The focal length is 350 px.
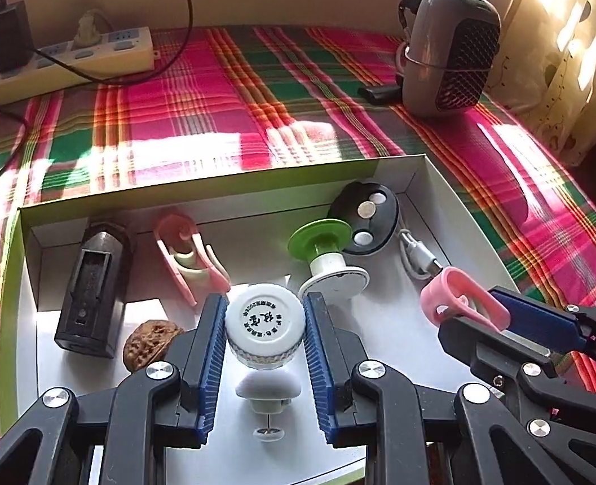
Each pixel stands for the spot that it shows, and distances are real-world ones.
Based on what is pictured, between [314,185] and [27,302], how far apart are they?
16.7cm

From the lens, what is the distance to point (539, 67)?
51.7cm

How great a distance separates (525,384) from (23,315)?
0.670 ft

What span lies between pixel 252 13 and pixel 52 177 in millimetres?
357

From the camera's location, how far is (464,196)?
10.04 inches

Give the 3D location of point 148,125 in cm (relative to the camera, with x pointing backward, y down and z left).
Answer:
(-23.9, -8.9, 11.5)

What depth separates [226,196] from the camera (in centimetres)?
17.9

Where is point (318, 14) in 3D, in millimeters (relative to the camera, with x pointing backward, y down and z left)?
(-428, -328, -37)

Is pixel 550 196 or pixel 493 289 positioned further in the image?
pixel 550 196

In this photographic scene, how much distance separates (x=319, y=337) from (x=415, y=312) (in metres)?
0.10

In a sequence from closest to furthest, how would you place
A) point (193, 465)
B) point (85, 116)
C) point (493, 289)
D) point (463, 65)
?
point (193, 465) < point (493, 289) < point (85, 116) < point (463, 65)

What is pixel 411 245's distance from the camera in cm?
19.5

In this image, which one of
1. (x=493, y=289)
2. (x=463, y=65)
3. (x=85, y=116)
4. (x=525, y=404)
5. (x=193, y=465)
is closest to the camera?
(x=525, y=404)

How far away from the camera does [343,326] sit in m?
0.17

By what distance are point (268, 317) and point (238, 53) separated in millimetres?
332

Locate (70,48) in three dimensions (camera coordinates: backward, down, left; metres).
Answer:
(-0.262, -0.200, 0.233)

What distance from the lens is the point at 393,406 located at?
7.0 centimetres

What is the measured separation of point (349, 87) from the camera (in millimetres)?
333

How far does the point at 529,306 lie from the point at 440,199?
9.3 cm

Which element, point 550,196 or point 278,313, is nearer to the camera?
point 278,313

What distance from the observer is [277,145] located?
0.25m

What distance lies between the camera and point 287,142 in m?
0.25

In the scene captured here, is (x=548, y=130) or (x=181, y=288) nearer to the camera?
(x=181, y=288)
